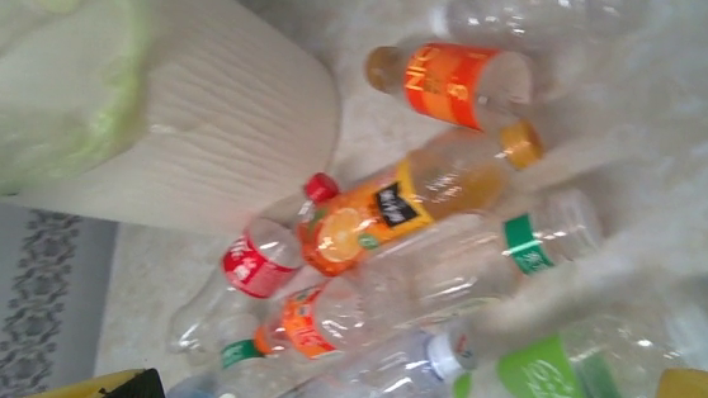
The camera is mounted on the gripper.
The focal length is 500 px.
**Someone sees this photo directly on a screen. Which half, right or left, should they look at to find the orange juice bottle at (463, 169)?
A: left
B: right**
B

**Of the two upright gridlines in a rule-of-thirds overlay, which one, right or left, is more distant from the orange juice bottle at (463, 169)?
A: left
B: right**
A

